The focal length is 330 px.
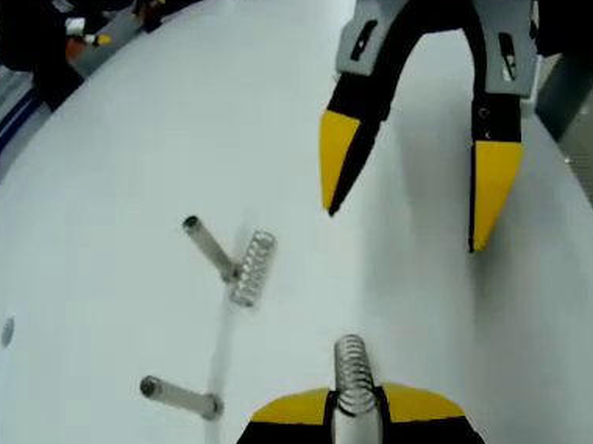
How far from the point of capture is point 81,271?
285 mm

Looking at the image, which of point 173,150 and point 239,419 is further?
point 173,150

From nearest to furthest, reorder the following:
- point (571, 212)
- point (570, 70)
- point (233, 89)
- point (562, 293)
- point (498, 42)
1. point (498, 42)
2. point (562, 293)
3. point (571, 212)
4. point (570, 70)
5. point (233, 89)

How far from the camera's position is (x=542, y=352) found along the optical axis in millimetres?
132

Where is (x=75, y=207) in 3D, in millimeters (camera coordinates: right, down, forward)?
(-297, -21, 371)

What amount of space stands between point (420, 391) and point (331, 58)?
0.419m

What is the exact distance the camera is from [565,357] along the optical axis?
0.124 m

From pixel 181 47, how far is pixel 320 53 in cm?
47.6

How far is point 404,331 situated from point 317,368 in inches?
2.08

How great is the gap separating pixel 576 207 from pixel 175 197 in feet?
1.121

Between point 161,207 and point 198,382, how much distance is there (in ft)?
0.579

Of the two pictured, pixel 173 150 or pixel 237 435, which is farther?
pixel 173 150

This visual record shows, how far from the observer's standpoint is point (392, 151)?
0.259 m

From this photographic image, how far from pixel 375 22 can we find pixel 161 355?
0.242 m

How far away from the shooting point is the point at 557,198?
7.27 inches

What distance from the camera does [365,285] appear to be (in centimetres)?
19.3

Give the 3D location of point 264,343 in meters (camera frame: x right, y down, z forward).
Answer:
(-0.021, 0.072, 0.189)

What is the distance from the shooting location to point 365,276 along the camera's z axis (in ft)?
0.646

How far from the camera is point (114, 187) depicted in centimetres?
36.0

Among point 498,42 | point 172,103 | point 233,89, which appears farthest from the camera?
point 172,103

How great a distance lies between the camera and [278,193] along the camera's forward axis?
0.265 meters

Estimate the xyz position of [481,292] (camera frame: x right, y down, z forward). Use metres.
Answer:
(0.106, 0.041, 0.167)

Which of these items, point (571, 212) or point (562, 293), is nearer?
point (562, 293)
